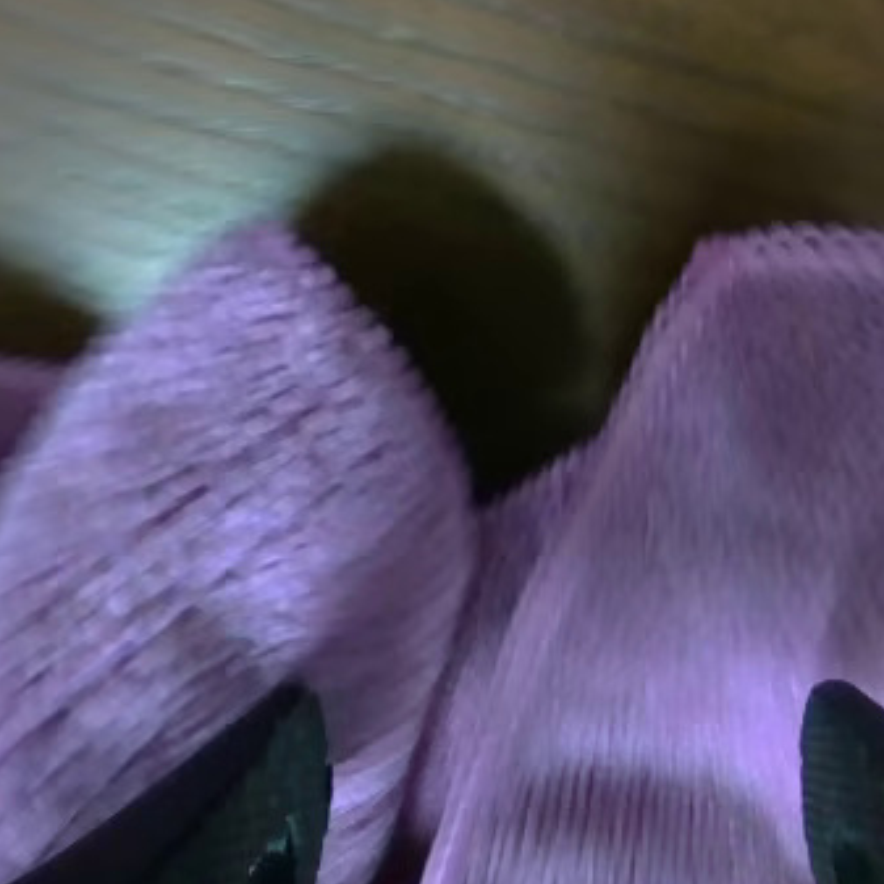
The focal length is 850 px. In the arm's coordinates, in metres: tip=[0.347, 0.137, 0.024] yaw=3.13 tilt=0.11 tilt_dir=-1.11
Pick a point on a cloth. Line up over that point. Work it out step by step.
Cloth: pixel (565, 646)
Spot straight below the gripper: (561, 637)
Offset right in the picture ≈ 0.001 m
Offset up in the picture ≈ -0.001 m
Picture right, in the arm's axes = (cos(yaw), sin(yaw)) = (cos(3.13), sin(3.13)) = (-1.000, 0.012)
Picture up, in the arm's axes = (-sin(yaw), cos(yaw)) = (-0.012, -1.000)
Move = offset right × picture right + offset up × picture up = 0.001 × (-1.000, 0.012) + (-0.001) × (-0.012, -1.000) = (-0.001, 0.001) m
Target = tip + move = (0.347, 0.137) + (-0.001, 0.001) = (0.346, 0.138) m
Distance to move = √((-0.001)² + 0.001²) = 0.001 m
Already lined up (within 0.02 m)? 0.001 < 0.02, so yes
